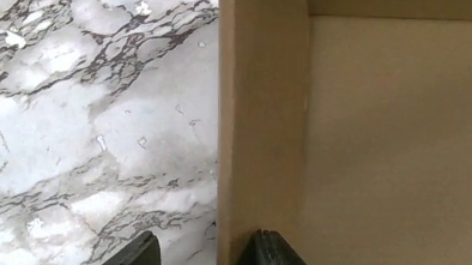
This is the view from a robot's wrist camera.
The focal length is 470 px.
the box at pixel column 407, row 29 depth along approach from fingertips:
0.093 m.
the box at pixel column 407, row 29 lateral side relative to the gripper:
Right.
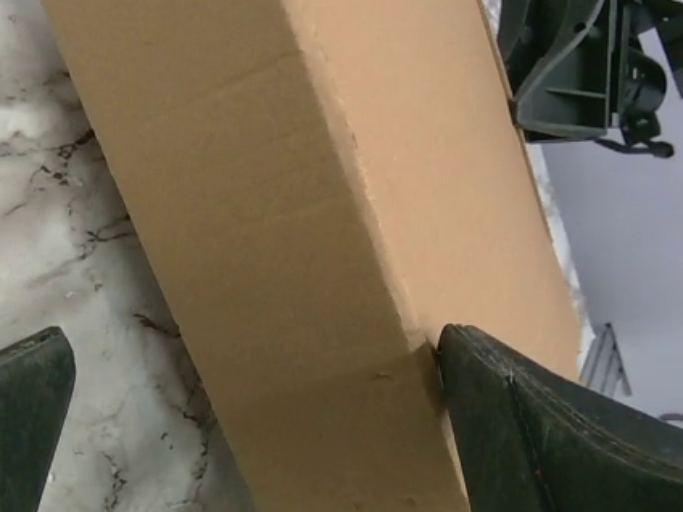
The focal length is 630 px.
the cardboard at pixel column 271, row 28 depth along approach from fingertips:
0.039 m.
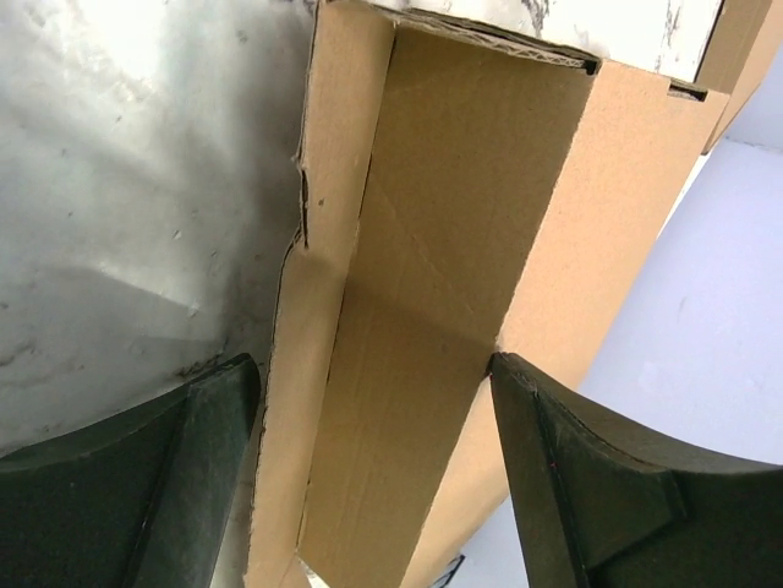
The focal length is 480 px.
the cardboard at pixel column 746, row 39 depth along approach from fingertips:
0.308 m.
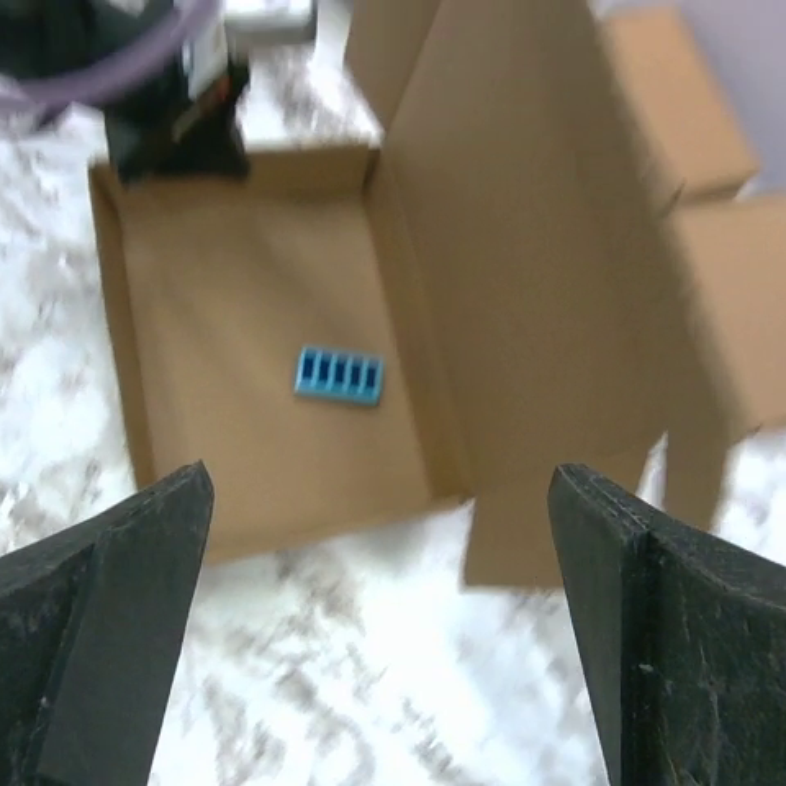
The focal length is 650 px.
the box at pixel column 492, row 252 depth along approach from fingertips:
0.187 m.
